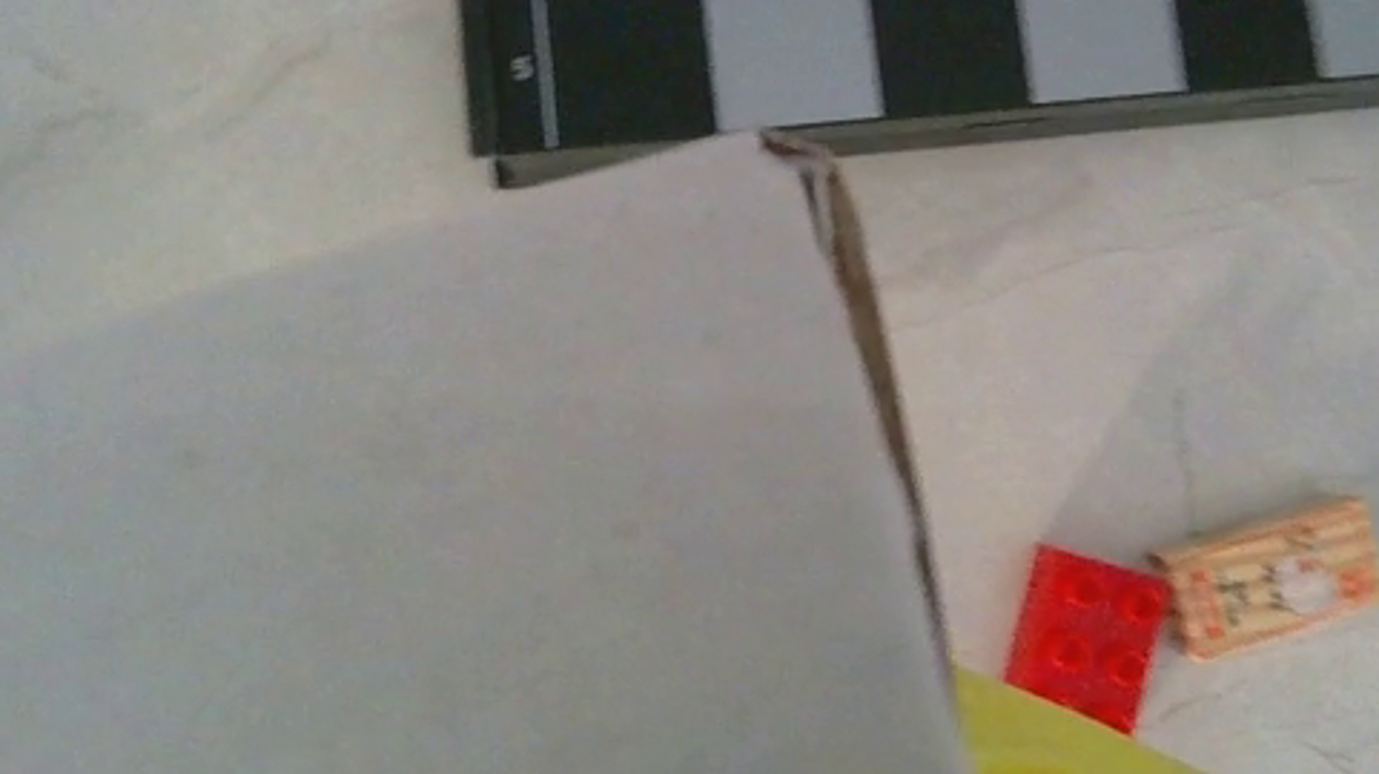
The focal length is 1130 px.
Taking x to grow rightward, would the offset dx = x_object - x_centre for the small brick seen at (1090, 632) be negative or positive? positive
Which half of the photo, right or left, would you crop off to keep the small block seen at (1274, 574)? left
